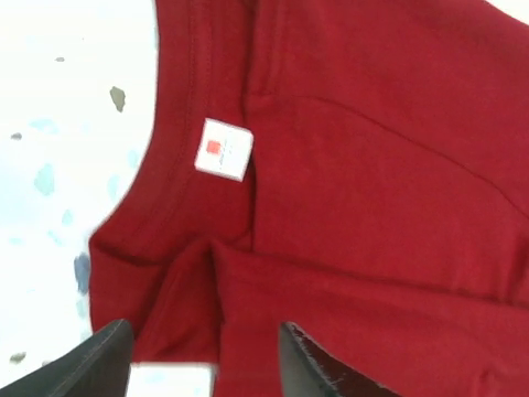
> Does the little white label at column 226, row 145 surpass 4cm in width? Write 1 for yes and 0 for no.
0
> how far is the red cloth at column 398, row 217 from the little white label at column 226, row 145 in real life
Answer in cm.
Around 11.3cm, point to point.
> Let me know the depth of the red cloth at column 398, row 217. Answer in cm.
Maybe 25.6cm.
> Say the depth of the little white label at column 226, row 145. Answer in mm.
Estimated at 225mm.
